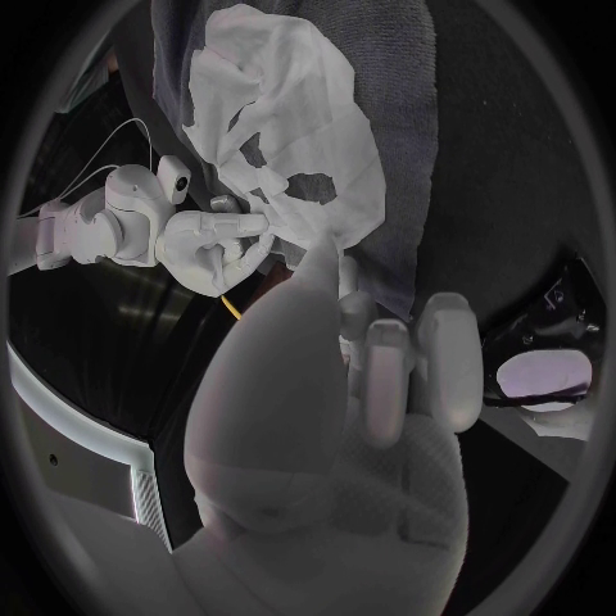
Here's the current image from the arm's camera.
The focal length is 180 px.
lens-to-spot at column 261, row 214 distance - 19 centimeters.
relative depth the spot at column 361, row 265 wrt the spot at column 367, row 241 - 3 centimeters.
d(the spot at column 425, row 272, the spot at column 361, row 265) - 6 centimeters.
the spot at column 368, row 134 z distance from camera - 6 centimeters.
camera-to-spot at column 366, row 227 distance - 11 centimeters.
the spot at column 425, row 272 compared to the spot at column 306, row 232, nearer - The spot at column 425, row 272.
